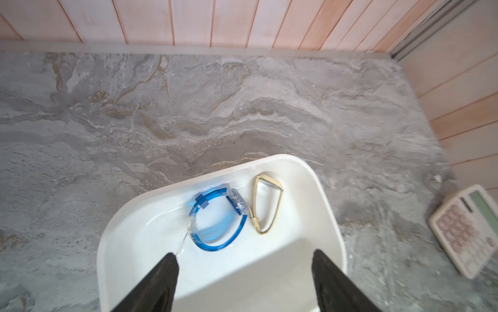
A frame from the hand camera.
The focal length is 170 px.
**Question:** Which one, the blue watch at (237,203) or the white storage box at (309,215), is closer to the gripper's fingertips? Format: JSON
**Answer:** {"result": "blue watch"}

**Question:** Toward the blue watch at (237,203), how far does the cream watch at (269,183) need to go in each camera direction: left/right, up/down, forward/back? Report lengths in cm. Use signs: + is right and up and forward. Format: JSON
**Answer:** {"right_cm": -4.2, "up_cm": -1.9, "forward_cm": -2.6}

